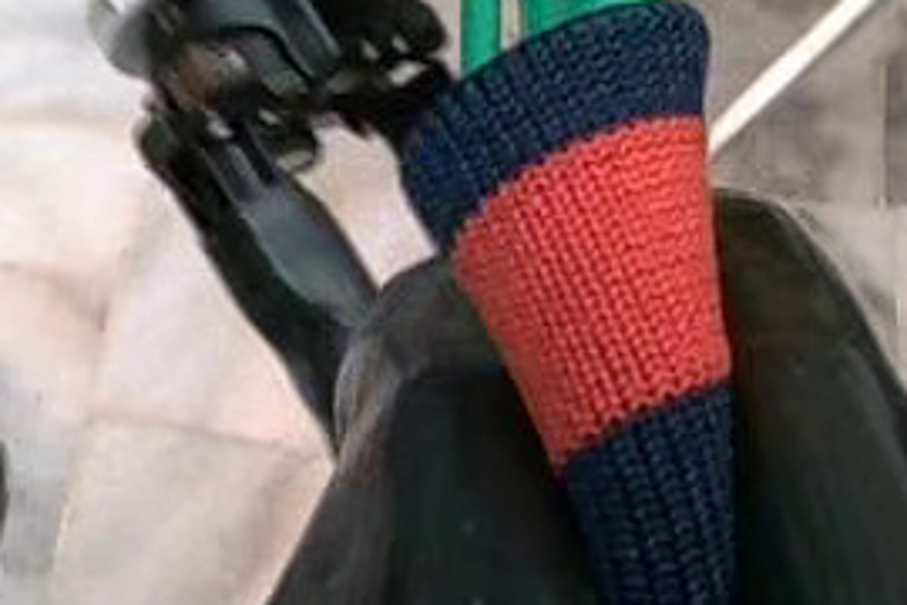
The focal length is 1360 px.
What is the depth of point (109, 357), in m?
1.008
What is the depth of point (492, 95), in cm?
6.4
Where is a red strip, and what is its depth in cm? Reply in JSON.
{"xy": [589, 263], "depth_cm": 6.3}
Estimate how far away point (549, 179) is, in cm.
6.3
